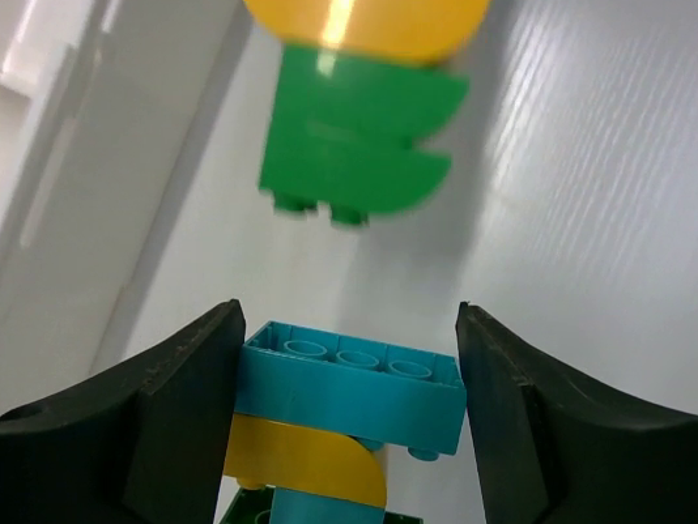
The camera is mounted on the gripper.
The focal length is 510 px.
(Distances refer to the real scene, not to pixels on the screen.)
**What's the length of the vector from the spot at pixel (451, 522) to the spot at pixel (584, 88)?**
0.204 metres

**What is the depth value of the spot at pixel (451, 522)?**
0.233 metres

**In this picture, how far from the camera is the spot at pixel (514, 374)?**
0.092 metres

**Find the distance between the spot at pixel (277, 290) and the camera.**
0.257 metres

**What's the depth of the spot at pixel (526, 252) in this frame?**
0.225 metres

